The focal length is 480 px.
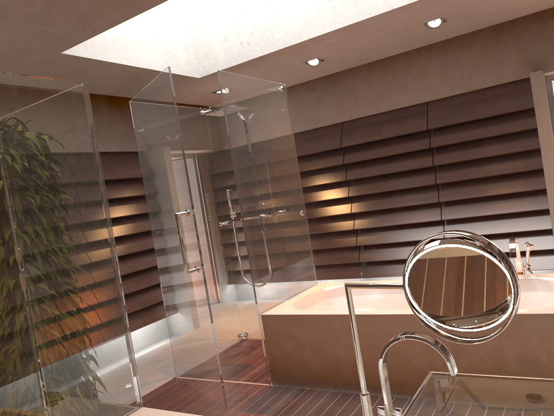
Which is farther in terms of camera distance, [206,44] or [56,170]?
[206,44]

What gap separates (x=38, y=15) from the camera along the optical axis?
269 centimetres

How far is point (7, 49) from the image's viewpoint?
10.1ft

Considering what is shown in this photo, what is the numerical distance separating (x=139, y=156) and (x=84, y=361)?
2360 mm

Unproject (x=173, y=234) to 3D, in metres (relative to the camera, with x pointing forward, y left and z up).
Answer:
(3.36, 0.72, -0.18)

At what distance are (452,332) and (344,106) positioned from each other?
337 cm

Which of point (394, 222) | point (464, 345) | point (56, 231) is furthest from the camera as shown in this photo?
point (394, 222)

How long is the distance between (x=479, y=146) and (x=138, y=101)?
3258mm

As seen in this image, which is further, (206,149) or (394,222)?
(394,222)

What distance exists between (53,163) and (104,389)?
78cm

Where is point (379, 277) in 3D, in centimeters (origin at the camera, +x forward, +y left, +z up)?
(538, -115, -77)

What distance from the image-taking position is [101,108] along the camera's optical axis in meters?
4.84

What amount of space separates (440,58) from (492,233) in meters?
1.82

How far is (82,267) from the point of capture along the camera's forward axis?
1.63m

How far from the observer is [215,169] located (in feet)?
14.8

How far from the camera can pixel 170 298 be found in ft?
11.9

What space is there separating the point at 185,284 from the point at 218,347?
1174mm

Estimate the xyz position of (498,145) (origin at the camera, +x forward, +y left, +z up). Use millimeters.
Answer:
(4651, -2142, 606)

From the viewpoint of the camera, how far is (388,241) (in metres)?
5.29

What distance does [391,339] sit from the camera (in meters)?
1.03

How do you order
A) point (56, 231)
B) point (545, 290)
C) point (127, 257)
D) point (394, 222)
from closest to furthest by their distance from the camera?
1. point (56, 231)
2. point (545, 290)
3. point (127, 257)
4. point (394, 222)

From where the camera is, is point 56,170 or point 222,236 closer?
point 56,170

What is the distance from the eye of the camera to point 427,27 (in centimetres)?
411
